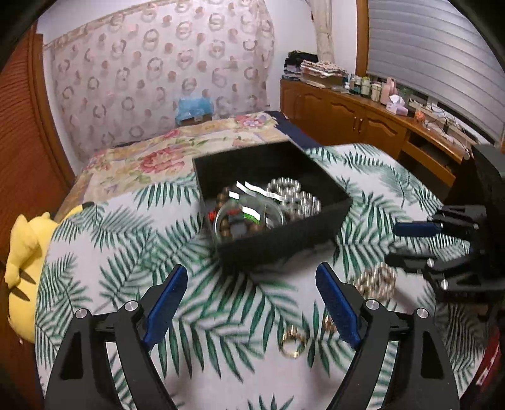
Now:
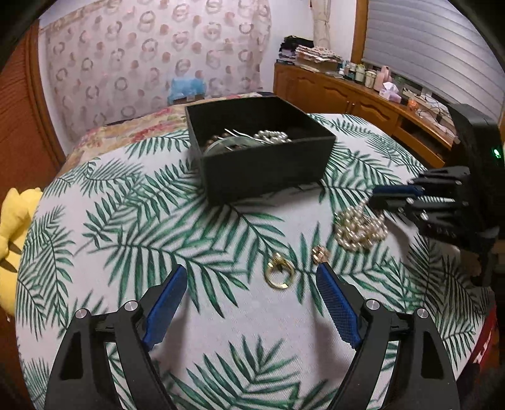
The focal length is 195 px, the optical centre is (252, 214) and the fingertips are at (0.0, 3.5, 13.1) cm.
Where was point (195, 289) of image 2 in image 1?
[216, 357]
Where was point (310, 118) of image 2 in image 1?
[324, 168]
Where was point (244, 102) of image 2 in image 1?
[254, 148]
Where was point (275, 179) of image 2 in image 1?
[289, 243]
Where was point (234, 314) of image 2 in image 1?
[252, 378]
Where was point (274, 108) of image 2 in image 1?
[285, 156]
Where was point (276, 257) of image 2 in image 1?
[290, 331]
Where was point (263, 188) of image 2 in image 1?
[277, 255]
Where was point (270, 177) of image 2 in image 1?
[283, 243]
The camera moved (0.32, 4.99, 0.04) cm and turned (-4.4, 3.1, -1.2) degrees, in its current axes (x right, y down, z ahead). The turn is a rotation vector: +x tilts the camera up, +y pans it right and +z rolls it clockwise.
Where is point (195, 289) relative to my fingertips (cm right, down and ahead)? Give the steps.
Same point in image 1: (216, 357)
Lens distortion: too large to triangulate
Depth ≈ 12.7 cm
Right of the camera ≈ -4.1 cm
Down from the camera ≈ 5.3 cm
Offset = (right, down, depth) - fingertips = (-4.1, 5.3, 12.7) - (0.0, 3.5, 13.1) = (-4.1, 1.8, -0.4) cm
Would the fingertips close on that exact spot? maybe
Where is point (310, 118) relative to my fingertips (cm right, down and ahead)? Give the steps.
Same point in image 1: (324, 168)
Lens distortion: too large to triangulate
Depth ≈ 19.0 cm
Right of the camera ≈ 6.4 cm
Down from the camera ≈ -10.7 cm
Offset = (right, down, depth) - fingertips = (6.4, -10.7, 19.0) - (0.0, 3.5, 13.1) = (6.4, -14.2, 5.9) cm
Would the fingertips close on that exact spot? no
